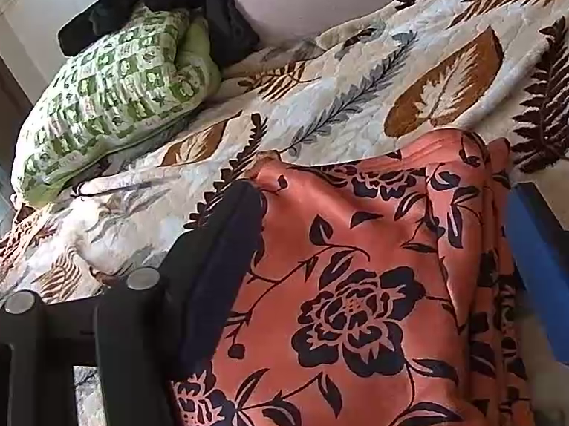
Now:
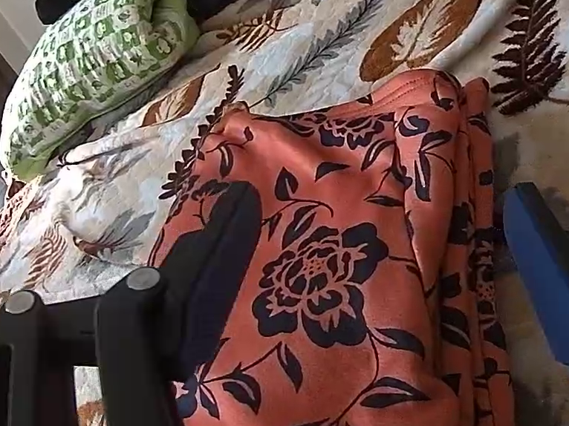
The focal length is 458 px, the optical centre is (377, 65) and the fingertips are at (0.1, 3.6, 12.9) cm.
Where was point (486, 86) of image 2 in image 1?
[508, 146]
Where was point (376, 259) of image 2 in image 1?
[413, 298]
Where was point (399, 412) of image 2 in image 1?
out of view
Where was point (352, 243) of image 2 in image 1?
[390, 284]
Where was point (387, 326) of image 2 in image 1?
[424, 357]
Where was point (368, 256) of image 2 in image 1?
[406, 296]
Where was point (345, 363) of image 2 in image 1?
[383, 390]
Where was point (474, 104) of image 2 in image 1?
[497, 162]
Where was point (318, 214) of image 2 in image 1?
[355, 259]
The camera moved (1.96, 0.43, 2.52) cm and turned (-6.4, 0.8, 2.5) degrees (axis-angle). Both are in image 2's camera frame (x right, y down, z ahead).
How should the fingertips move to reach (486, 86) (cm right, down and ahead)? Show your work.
Match in image 1: (508, 146)
Lens distortion: too large to triangulate
Depth by eye ~ 32.1 cm
Right of the camera ~ 7.8 cm
Down from the camera ~ 1.5 cm
From the fingertips = (right, down, depth) - fingertips = (7.8, 1.5, 32.1) - (0.1, 3.6, 12.9) = (7.7, -2.1, 19.2) cm
Between the fingers? no
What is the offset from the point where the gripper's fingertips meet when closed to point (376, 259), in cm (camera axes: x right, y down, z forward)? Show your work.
Match in image 1: (413, 298)
Lens distortion: too large to triangulate
Depth by eye ~ 18.7 cm
Right of the camera ~ 0.0 cm
Down from the camera ~ 8.4 cm
From the fingertips = (right, down, depth) - fingertips = (0.0, 8.4, 18.7) - (0.1, 3.6, 12.9) = (-0.1, 4.8, 5.8) cm
Between the fingers? no
